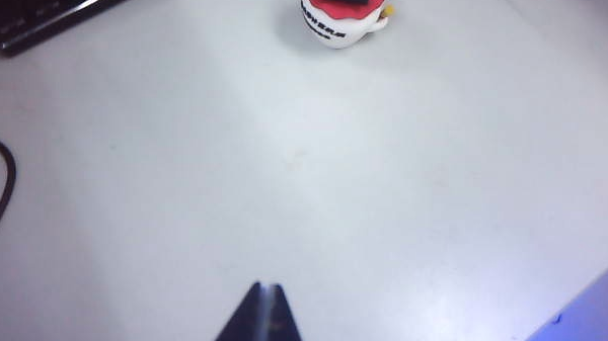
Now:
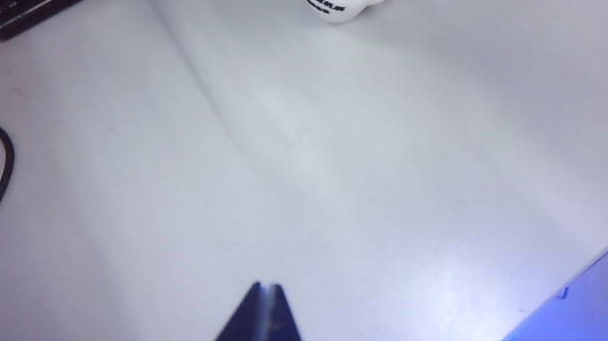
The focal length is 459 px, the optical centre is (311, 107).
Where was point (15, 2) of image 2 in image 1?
[23, 20]
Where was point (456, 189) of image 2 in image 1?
[452, 215]
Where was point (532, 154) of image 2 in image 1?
[527, 182]
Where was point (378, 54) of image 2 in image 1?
[377, 79]
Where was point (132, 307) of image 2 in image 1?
[128, 327]
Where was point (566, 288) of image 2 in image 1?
[560, 314]
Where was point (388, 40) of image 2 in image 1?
[387, 66]
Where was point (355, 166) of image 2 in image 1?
[353, 190]
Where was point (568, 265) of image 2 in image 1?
[562, 293]
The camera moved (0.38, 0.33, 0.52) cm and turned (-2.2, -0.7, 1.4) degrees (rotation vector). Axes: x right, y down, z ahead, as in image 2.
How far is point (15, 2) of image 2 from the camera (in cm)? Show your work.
Same point in image 1: (23, 20)
Lens distortion: small
Corrected for the turn = (23, 20) rotated by (2.2, 0.7, -1.4) degrees = (26, 9)
Parallax in x = 26 - 15 = 11 px
Pixels from centre = 26 - 311 = -285 px
Depth = (focal length × move right - pixels from centre × move ahead) / parallax = (459 × 0.38 - (-285) × 0.52) / 11 = (174.42 - (-148.2)) / 11 = 322.62 / 11 = 29.3 cm
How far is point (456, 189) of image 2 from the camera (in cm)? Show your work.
Same point in image 1: (452, 215)
Lens distortion: small
Corrected for the turn = (452, 215) rotated by (2.2, 0.7, -1.4) degrees = (459, 193)
Parallax in y = 193 - 189 = 4 px, too small to triangulate
Depth ≈ 26.8 cm
